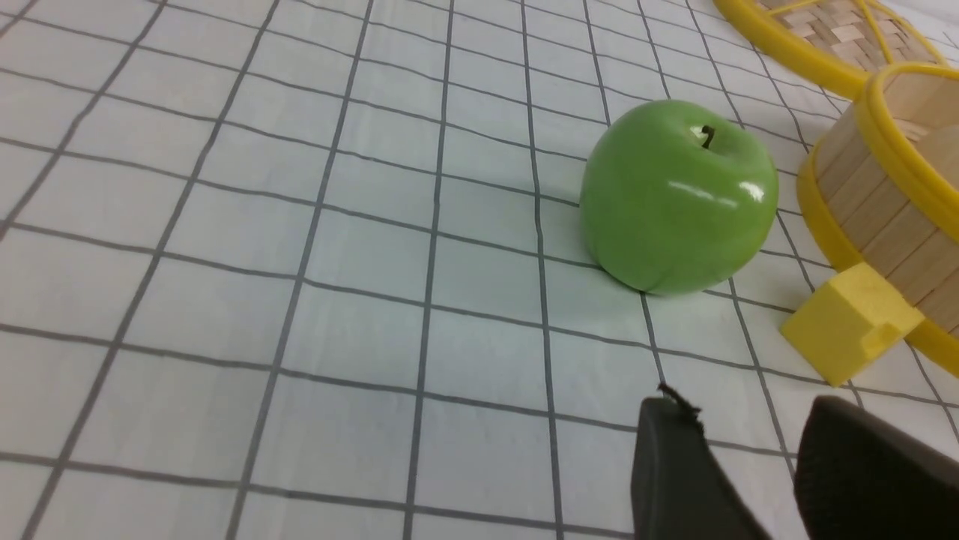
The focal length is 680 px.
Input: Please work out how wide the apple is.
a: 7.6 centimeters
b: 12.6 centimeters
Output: a
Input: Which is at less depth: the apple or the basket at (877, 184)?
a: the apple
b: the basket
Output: a
